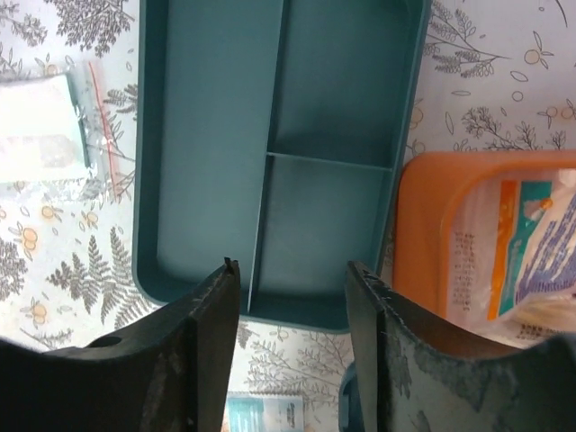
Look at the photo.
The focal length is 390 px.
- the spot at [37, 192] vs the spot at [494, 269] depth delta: 80 millimetres
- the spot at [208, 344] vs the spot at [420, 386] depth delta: 33 millimetres
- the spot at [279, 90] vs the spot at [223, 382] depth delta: 134 millimetres
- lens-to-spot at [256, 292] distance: 273 millimetres
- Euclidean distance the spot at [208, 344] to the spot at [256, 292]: 183 millimetres
